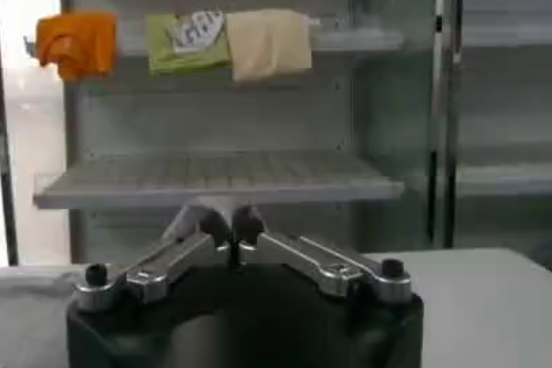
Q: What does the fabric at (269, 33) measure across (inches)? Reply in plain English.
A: Edge to edge, the fabric at (269, 33) spans 7.3 inches.
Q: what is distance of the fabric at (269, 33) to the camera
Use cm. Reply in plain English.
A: Along the camera's viewing axis, the fabric at (269, 33) is 104.7 centimeters out.
